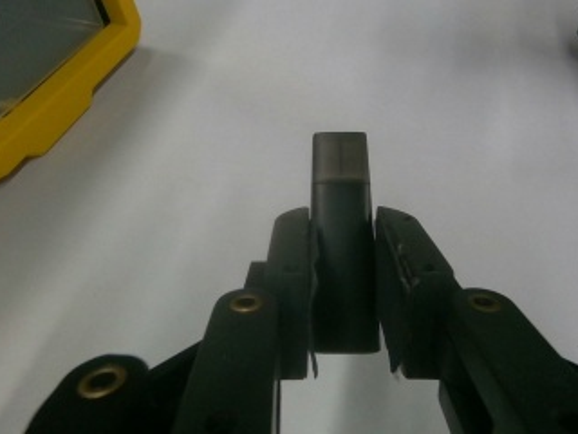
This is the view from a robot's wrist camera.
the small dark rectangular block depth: 9.6 cm
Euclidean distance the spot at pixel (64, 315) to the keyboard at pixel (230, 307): Not visible
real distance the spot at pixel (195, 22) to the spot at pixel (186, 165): 16.0 cm
